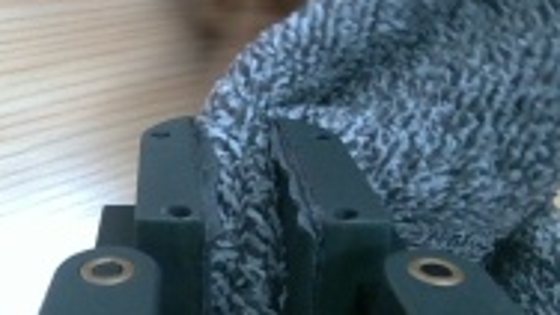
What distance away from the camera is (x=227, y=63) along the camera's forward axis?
17.5cm

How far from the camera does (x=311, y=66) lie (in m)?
0.120

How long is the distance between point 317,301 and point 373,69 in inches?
2.13

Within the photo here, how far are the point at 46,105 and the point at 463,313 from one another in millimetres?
107

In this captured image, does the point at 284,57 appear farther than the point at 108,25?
No

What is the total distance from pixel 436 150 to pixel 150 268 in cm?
6.5

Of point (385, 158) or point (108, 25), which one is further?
point (108, 25)

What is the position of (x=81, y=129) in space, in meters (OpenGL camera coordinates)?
(-0.046, 0.007, -0.145)

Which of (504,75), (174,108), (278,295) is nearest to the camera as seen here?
(278,295)

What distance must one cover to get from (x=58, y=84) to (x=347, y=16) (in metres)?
0.070

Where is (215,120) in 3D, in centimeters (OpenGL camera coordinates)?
(-1.2, 0.7, -11.4)

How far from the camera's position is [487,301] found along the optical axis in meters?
0.074

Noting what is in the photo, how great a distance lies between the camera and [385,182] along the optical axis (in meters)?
0.118

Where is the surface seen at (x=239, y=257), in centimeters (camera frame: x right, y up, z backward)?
(-0.7, -1.5, -10.0)

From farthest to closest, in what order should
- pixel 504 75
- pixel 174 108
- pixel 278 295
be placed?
1. pixel 174 108
2. pixel 504 75
3. pixel 278 295

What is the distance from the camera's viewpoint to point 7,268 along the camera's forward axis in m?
0.121

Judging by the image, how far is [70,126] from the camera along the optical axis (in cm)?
14.4

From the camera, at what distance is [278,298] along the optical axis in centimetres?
9.8

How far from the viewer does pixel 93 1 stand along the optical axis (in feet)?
0.542

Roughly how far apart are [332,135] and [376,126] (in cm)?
1.4

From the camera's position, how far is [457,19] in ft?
0.398

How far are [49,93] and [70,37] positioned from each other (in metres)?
0.018

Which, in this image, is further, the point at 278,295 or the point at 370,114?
the point at 370,114
